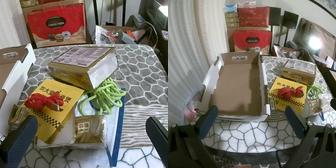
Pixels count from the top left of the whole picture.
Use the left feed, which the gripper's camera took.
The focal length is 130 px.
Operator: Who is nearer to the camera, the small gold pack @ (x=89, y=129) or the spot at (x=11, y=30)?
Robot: the small gold pack @ (x=89, y=129)
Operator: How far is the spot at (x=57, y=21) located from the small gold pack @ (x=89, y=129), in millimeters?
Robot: 643 mm
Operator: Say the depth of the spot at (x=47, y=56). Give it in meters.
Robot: 0.396 m
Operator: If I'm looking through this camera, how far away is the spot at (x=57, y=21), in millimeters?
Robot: 660 mm
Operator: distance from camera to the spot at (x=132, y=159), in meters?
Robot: 0.179 m
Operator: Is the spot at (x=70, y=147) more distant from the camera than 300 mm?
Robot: no
